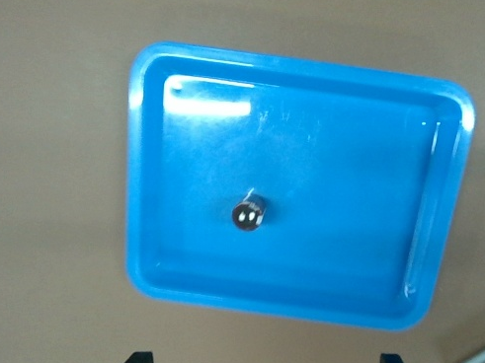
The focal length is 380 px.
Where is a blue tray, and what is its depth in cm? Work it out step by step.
Location: (296, 70)
Edges: (127, 166), (453, 209)
Span in pixels = sqrt((453 - 127)^2 + (209 - 166)^2) = 329 px
Real span: about 33.4 cm
Distance from the camera = focal length * real span / span in pixels = 380 * 33.4 / 329 = 38.6 cm
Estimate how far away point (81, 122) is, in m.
0.400
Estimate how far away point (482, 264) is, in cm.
43.5
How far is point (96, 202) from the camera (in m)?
0.422
